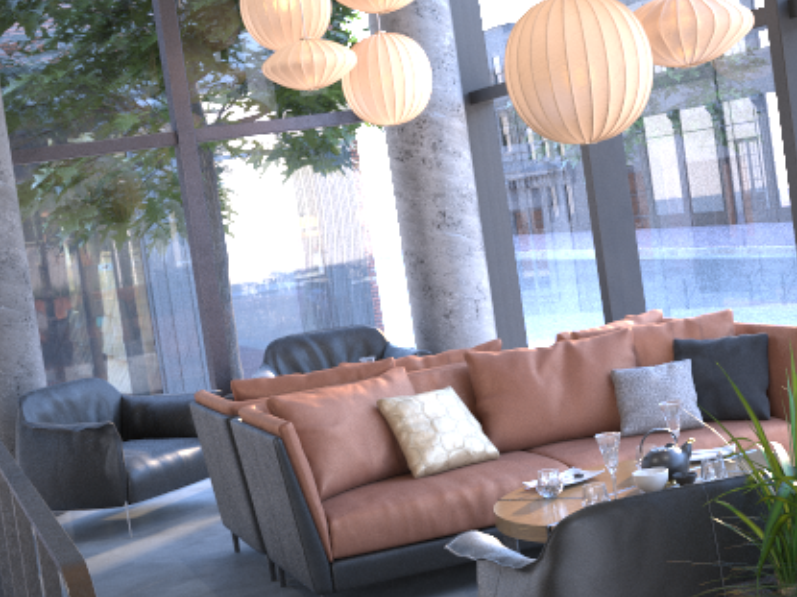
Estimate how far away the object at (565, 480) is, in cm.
582.0
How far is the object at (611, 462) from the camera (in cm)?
532.2
